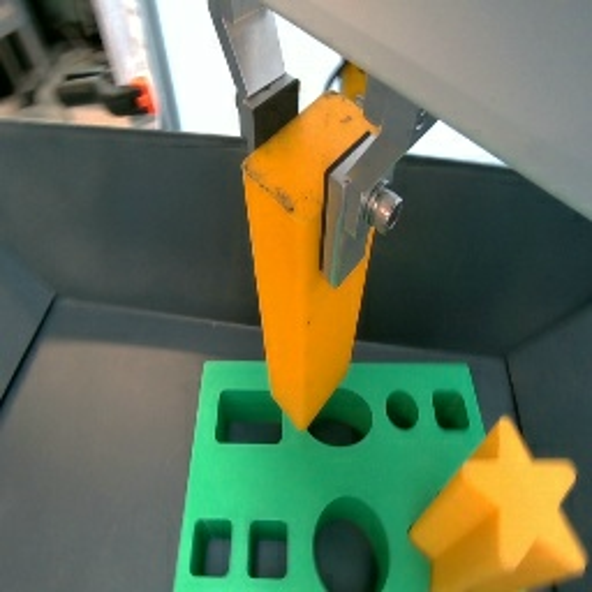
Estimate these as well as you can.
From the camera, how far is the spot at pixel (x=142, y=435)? 33.5 cm
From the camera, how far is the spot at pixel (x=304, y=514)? 25.7 cm
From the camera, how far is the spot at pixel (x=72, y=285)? 39.7 cm
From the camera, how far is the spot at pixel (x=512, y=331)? 35.4 cm
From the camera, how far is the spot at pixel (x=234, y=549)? 24.6 cm
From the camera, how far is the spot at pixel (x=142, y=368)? 36.7 cm
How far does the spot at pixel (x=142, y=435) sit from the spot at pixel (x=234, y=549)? 13.7 cm
